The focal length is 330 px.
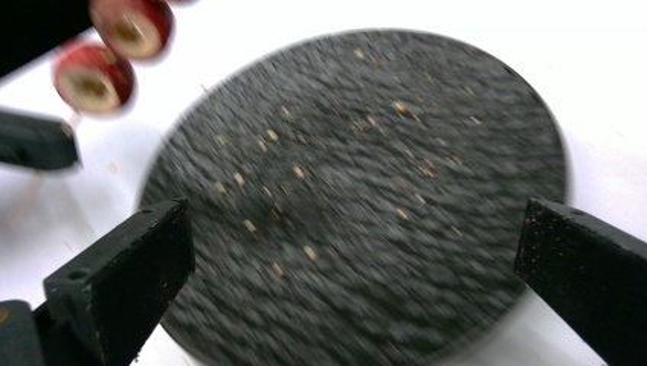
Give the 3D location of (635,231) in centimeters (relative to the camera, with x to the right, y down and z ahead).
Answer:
(12.4, 1.9, 13.1)

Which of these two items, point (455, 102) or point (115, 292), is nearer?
point (115, 292)

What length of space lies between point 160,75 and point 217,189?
18.2cm

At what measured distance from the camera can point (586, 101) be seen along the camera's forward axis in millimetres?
171

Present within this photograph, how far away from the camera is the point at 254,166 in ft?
0.628

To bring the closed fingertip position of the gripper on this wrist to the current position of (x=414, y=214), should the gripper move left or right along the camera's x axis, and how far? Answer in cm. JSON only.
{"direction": "right", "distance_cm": 3.2}

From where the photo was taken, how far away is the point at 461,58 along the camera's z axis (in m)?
0.184

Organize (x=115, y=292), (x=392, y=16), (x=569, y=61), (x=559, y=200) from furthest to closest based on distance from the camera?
(x=392, y=16) → (x=569, y=61) → (x=559, y=200) → (x=115, y=292)

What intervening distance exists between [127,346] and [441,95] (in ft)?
0.571

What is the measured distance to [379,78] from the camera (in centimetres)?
20.2

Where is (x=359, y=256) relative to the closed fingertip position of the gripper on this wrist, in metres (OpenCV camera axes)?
(0.007, 0.025, 0.030)

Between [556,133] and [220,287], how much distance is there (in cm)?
16.0

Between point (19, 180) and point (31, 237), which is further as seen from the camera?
point (19, 180)

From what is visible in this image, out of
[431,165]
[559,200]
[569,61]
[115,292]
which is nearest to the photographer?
[115,292]

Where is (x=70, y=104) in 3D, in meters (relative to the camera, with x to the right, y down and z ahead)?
(-0.115, -0.036, 0.150)

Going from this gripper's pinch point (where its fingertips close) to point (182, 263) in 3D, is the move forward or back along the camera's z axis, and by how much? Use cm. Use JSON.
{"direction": "back", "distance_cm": 3.0}

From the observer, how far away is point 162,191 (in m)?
0.185

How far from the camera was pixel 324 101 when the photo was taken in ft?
0.677

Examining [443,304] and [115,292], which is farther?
[443,304]

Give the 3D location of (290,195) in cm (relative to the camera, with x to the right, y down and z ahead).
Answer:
(-1.7, 0.7, 17.4)

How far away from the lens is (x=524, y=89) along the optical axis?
6.25 inches

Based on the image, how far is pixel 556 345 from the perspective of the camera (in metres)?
0.117

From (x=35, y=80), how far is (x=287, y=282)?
0.425 metres

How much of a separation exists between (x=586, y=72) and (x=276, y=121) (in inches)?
7.00

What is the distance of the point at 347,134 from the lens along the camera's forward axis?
18.8cm

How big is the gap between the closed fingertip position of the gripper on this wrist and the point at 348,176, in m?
0.060
